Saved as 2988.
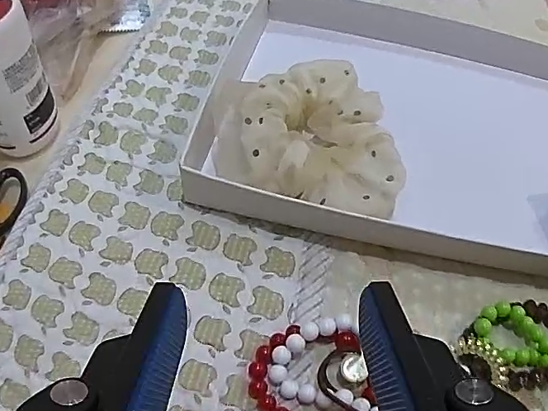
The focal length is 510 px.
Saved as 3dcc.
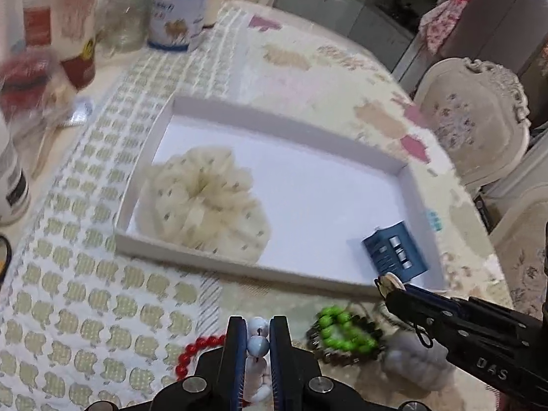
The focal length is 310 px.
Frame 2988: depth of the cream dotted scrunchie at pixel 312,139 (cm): 31.1
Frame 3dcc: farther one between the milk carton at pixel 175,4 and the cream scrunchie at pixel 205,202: milk carton
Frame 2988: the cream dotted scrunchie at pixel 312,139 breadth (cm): 11.3
